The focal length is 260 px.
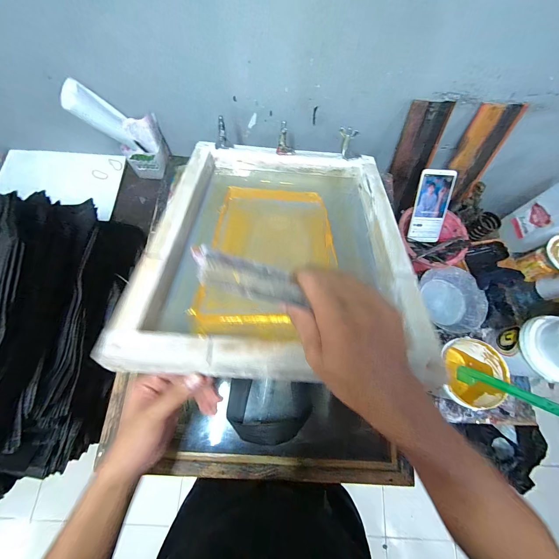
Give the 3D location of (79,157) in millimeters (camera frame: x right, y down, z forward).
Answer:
(-565, -344, 743)

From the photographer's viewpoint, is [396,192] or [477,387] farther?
[396,192]

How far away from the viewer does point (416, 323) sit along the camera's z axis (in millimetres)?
305

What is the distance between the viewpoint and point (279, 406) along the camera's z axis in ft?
1.438

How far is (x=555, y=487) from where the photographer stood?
124.2cm

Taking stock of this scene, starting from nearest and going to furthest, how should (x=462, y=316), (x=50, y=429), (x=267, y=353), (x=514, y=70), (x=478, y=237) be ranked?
1. (x=267, y=353)
2. (x=50, y=429)
3. (x=514, y=70)
4. (x=462, y=316)
5. (x=478, y=237)

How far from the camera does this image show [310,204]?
1.598ft

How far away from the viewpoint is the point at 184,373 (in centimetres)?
27.1

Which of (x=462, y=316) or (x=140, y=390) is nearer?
(x=140, y=390)

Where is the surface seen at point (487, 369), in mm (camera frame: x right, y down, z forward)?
(429, 186, 541)

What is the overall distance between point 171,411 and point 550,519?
193.3 centimetres

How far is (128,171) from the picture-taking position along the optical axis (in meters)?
0.747

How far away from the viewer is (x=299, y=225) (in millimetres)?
453

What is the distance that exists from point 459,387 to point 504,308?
0.243 meters

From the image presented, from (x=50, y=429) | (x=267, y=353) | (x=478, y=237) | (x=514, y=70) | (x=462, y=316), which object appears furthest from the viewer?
(x=478, y=237)

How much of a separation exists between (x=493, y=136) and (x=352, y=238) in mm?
453

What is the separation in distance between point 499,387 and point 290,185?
1.844 feet

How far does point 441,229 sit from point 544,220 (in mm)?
253

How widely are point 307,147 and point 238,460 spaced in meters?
0.686

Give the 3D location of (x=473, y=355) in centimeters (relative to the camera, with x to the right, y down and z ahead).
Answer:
(42.4, 16.5, 57.5)

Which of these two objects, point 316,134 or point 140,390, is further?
point 316,134

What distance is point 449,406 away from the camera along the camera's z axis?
59.0cm

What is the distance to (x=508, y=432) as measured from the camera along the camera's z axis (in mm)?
1207
